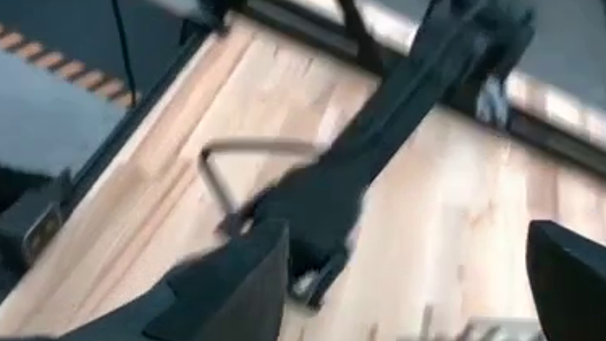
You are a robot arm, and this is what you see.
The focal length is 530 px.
Question: What's the camera's distance to point (589,68)?
Answer: The camera is 2.543 metres from point (589,68).

Question: What's the camera's distance to point (63,304)?
Answer: The camera is 0.465 metres from point (63,304).

Question: What's the camera's distance to point (44,257)?
Answer: The camera is 0.484 metres from point (44,257).

Question: What's the camera's distance to point (299,20)?
Answer: The camera is 0.774 metres from point (299,20).

Question: What's the camera's distance to point (185,57)?
Answer: The camera is 0.679 metres from point (185,57).

Question: What's the camera's distance to point (58,97)?
Answer: The camera is 1.514 metres from point (58,97).

